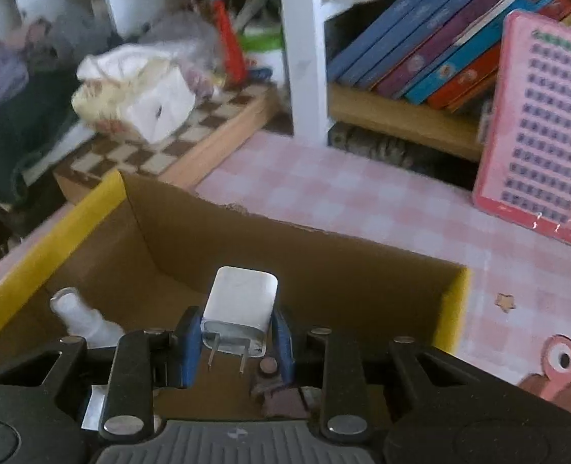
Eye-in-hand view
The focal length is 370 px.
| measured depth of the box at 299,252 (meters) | 0.22 |
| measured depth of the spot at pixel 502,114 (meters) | 0.33 |
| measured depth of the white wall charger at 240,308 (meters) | 0.13 |
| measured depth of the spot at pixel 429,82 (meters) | 0.42 |
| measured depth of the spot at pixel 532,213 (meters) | 0.34 |
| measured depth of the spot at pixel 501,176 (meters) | 0.35 |
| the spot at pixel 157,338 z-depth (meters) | 0.09 |
